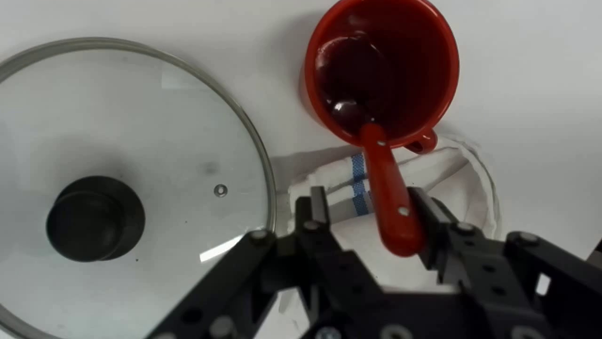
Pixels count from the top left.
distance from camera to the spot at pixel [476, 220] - 28.3cm.
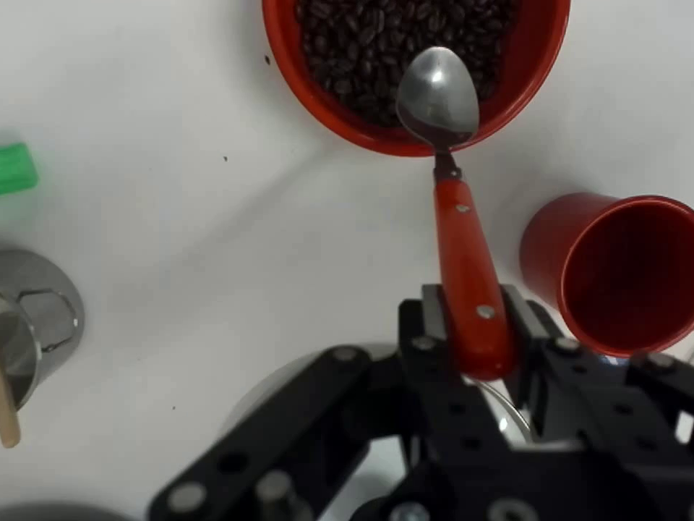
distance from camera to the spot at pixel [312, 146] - 34.5cm.
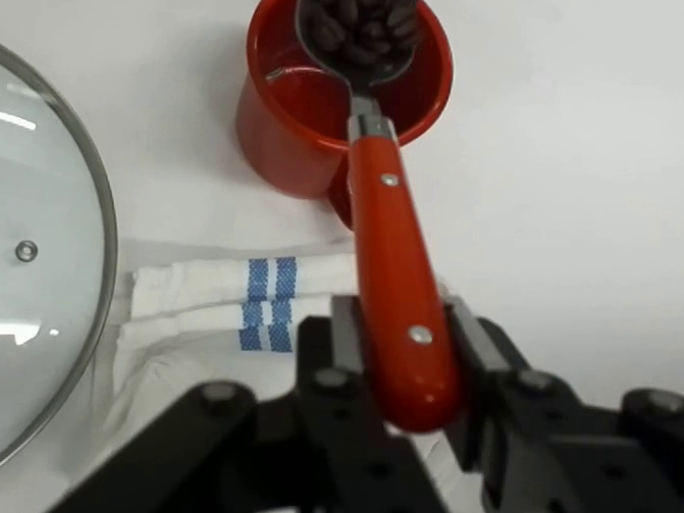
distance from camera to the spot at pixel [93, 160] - 36.5cm.
